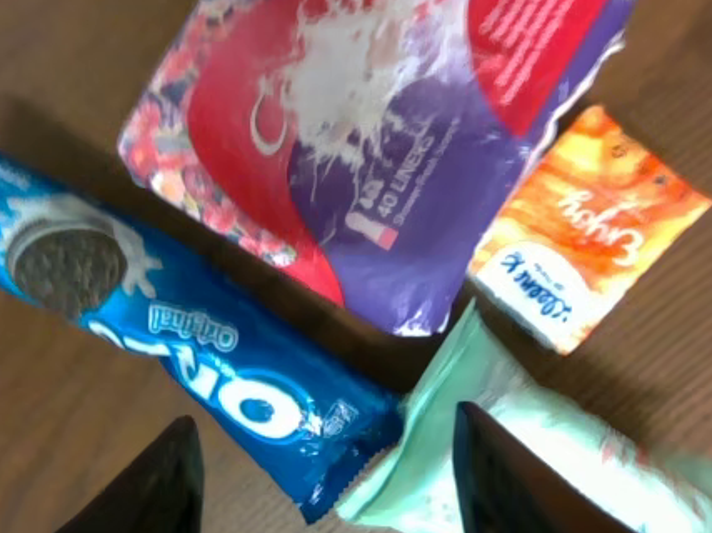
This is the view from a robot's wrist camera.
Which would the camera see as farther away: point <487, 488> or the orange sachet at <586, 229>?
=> the orange sachet at <586, 229>
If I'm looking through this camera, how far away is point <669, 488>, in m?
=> 0.189 meters
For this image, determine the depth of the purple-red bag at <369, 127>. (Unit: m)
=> 0.166 meters
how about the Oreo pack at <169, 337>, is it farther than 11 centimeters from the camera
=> yes
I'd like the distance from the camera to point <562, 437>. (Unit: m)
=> 0.186 meters
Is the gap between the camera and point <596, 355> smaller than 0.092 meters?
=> no
